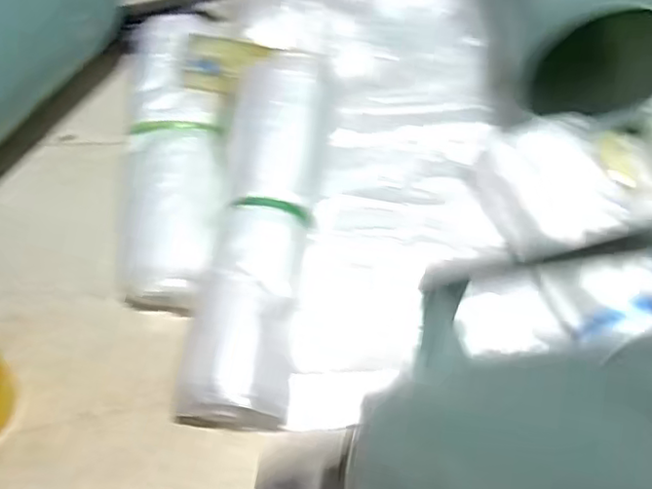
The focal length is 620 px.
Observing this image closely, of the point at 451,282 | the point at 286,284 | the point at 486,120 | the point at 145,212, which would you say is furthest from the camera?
the point at 486,120

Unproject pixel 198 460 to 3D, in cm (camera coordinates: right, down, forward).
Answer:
(-10.9, 18.2, 51.5)

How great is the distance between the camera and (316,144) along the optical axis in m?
0.64

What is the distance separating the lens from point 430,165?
66.9 cm

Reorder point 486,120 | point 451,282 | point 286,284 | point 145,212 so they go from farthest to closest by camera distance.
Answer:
point 486,120
point 145,212
point 286,284
point 451,282

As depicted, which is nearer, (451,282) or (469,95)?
(451,282)

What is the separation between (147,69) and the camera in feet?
2.41

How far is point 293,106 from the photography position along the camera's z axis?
0.66 m

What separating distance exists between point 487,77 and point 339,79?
170 mm

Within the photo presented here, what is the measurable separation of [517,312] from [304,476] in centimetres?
24.2

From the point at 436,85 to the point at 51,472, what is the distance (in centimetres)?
58.0

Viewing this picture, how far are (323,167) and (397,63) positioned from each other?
19.6 centimetres

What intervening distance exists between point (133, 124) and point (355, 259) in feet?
0.97

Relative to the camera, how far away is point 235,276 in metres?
0.54

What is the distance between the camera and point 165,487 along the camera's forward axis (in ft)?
1.66

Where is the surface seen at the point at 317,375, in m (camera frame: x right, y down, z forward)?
(-0.009, 0.117, 0.552)

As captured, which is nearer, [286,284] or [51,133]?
[286,284]

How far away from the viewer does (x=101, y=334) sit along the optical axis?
0.57 m

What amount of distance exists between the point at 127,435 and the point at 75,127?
15.16 inches

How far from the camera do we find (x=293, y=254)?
21.64 inches

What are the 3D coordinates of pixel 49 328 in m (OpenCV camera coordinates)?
(-0.263, 0.080, 0.573)

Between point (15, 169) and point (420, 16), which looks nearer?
point (15, 169)

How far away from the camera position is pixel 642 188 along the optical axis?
682 millimetres
